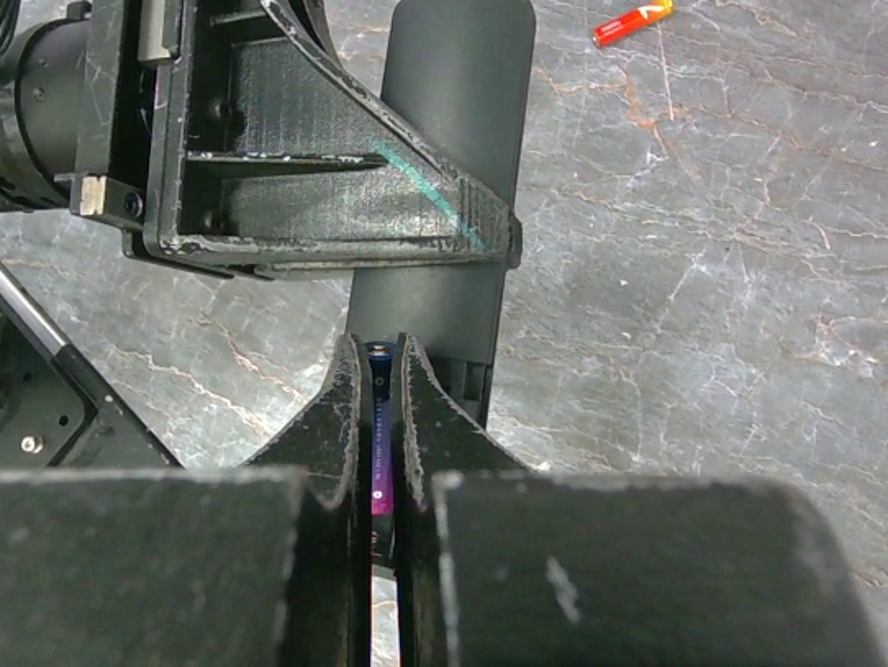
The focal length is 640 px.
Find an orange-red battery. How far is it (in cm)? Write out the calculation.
Location: (659, 7)
Opposite edges: (593, 40), (672, 2)
Apparent size = √((672 − 593)² + (40 − 2)²) = 88 px
Physical size ≈ 4.5 cm
Depth = focal length × physical size ÷ apparent size = 640 × 4.5 ÷ 88 = 32.7 cm
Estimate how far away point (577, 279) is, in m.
0.320
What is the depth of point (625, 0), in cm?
35.7
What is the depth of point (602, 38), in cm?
34.6
